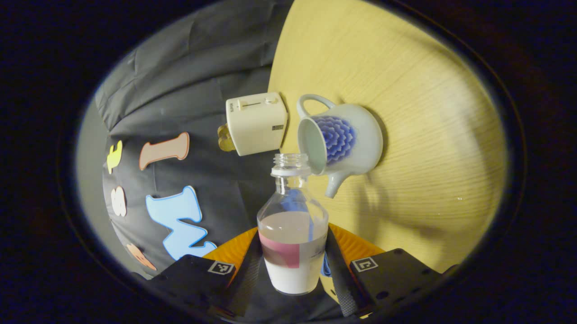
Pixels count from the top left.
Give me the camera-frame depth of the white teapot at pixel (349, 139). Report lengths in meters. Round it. 0.11
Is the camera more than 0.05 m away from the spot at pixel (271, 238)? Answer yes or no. Yes
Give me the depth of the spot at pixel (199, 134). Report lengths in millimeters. 535
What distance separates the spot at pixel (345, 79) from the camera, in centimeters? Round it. 14
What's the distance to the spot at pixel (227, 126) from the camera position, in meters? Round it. 0.39
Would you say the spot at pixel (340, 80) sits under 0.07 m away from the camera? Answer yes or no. No
